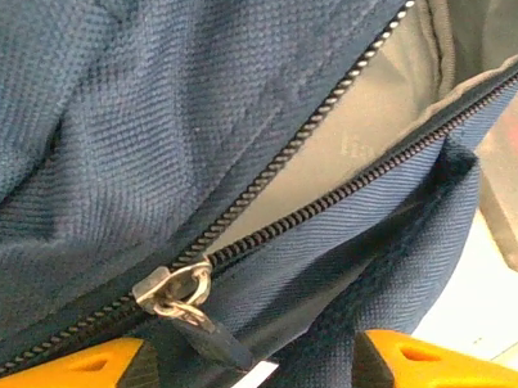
> Before approaching the bag at (100, 93), how far must I move horizontally and vertically to be lined up? Reply in plain English.
Depth aside, aligning with the bag at (100, 93) needs a move of 0.024 m left and 0.048 m up.
> From this vantage point, how far off is the bag at (100, 93)? Reply in plain English.
Seen from the camera, the bag at (100, 93) lies at a depth of 0.080 m.
